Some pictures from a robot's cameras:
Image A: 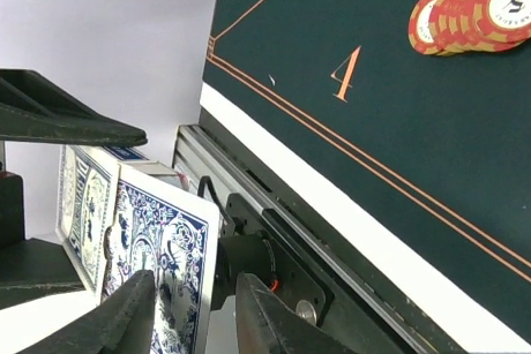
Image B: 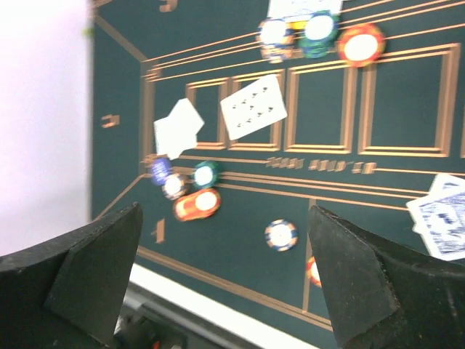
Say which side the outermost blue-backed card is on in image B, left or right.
right
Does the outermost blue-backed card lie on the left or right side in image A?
left
